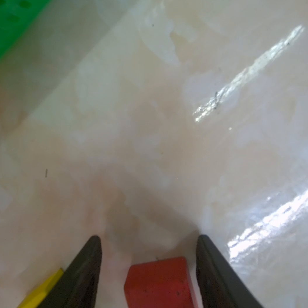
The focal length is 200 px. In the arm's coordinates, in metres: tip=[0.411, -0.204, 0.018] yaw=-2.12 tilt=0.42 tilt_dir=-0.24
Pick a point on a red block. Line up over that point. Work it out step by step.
Red block: pixel (157, 283)
Going straight down, the gripper lands at: (152, 237)
Gap right in the picture ≈ 0.004 m
Gap up in the picture ≈ -0.012 m
Picture right, in the arm's axes = (cos(yaw), sin(yaw)) = (cos(-2.12), sin(-2.12)) = (-0.522, -0.853)
Picture up, in the arm's axes = (-sin(yaw), cos(yaw)) = (0.853, -0.522)
Move = gap right × picture right + gap up × picture up = 0.004 × (-0.522, -0.853) + (-0.012) × (0.853, -0.522) = (-0.012, 0.003) m
Target = tip + move = (0.411, -0.204) + (-0.012, 0.003) = (0.399, -0.201) m
Length of the move = √((-0.012)² + 0.003²) = 0.012 m
Lined up to begin with (within 0.02 m)? 0.012 < 0.02, so yes
